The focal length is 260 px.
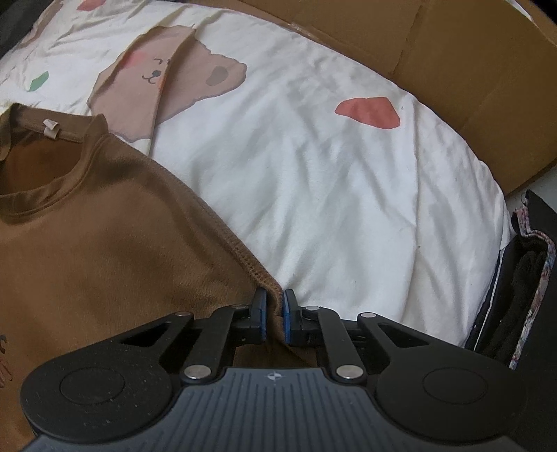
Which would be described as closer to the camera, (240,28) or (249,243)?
(249,243)

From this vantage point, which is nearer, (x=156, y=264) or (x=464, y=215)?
(x=156, y=264)

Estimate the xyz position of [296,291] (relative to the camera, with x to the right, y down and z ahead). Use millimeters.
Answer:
(13, 34, 165)

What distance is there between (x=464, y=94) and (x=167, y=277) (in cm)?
35.5

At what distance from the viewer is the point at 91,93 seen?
204 millimetres

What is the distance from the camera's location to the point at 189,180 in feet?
0.59

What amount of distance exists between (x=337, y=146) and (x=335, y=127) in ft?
0.08

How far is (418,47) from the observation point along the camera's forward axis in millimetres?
224

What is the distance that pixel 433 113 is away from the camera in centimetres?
25.8

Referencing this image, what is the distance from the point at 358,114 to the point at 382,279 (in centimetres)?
17.2

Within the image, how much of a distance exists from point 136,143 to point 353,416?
0.743ft

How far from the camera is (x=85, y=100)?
0.20 metres

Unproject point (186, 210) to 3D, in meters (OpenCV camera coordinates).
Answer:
(-0.055, -0.016, 0.154)

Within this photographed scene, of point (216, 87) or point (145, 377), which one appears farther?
point (216, 87)

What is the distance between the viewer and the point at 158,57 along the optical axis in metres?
0.23

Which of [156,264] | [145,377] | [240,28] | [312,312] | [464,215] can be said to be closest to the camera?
[145,377]

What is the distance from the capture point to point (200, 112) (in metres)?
0.21

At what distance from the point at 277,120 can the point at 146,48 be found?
0.714 feet

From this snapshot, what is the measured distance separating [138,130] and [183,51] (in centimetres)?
14.0

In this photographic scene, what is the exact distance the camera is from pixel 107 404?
0.126 feet

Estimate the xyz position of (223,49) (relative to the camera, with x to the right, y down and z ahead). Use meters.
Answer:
(-0.065, -0.231, 0.256)

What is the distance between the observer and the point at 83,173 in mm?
162

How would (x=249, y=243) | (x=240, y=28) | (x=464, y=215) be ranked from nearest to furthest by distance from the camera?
(x=249, y=243), (x=464, y=215), (x=240, y=28)
